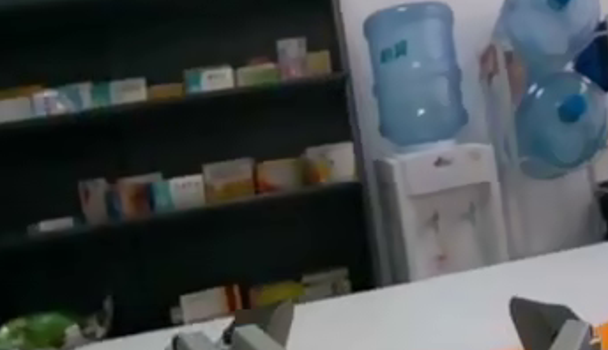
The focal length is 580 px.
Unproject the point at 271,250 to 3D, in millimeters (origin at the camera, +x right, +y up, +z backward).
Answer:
(-97, -240, -1893)

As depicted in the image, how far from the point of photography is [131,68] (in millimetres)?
1871

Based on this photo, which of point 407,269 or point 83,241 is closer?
point 407,269

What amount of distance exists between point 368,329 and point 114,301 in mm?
1513

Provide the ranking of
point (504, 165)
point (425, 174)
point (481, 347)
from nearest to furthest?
point (481, 347) → point (425, 174) → point (504, 165)

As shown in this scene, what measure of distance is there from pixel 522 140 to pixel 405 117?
1.120 ft

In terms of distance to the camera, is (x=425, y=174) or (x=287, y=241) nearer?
(x=425, y=174)

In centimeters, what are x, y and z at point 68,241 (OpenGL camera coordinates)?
(-71.3, -20.3, -188.6)

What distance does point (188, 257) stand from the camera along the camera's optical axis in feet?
6.204

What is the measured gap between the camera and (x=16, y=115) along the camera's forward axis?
1.700 m

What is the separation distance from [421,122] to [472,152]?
17.6 cm

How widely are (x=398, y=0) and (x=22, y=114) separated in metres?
1.169

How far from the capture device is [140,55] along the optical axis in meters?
1.869

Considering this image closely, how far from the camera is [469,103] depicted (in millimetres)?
1801

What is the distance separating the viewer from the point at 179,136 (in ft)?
6.180

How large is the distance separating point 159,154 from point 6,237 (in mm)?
472

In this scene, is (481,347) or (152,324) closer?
(481,347)

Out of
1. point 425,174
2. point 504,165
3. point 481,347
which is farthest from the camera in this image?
point 504,165

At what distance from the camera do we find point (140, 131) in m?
1.881

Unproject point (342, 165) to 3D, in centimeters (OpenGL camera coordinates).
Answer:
(11.4, 2.8, -167.1)

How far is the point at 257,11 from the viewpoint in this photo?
1861 mm

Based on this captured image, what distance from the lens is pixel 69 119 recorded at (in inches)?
65.51

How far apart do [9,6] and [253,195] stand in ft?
2.642
